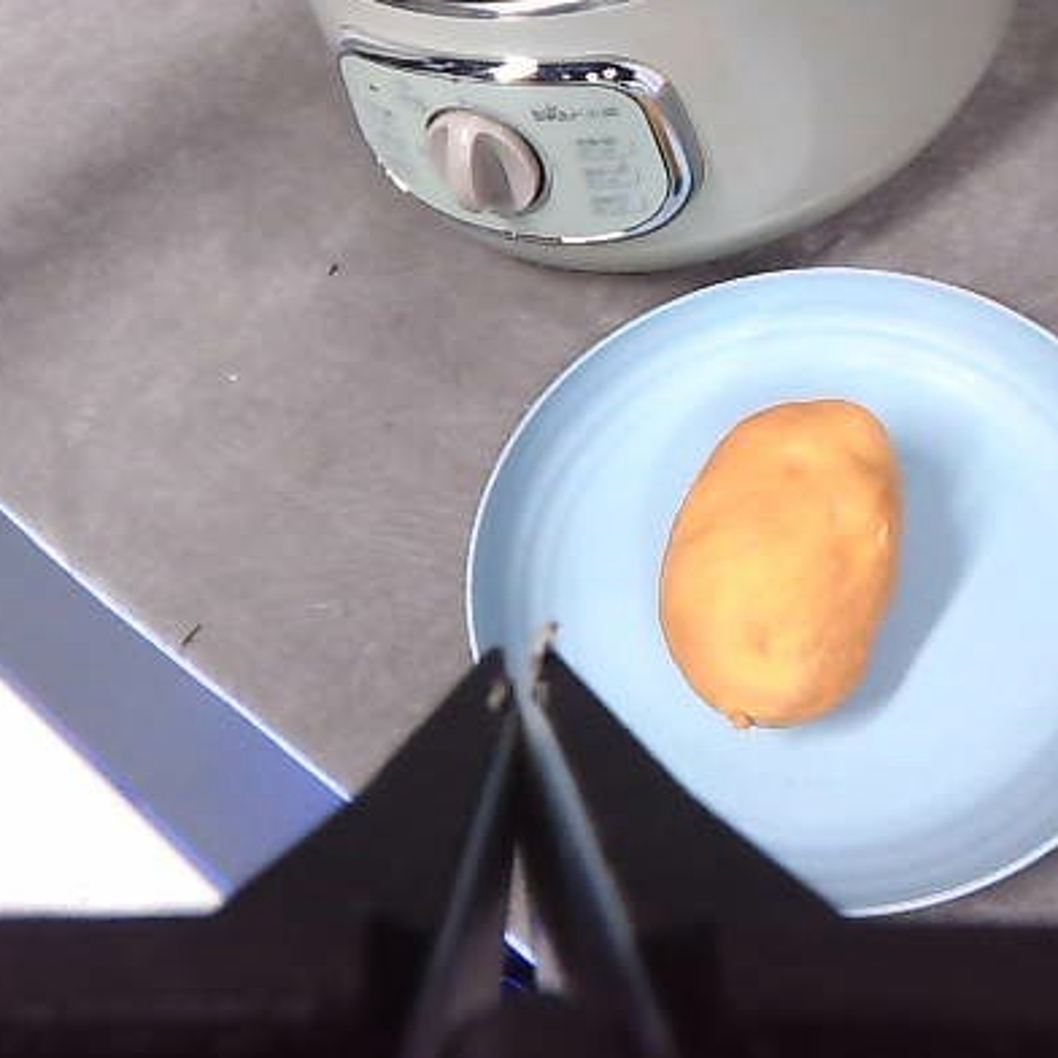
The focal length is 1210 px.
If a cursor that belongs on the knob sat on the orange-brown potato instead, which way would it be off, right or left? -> right
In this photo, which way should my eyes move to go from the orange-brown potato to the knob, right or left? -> left
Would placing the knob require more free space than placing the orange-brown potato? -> no
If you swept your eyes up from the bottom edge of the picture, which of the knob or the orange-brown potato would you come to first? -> the orange-brown potato
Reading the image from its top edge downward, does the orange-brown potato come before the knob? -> no
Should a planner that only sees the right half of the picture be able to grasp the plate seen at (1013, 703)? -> yes
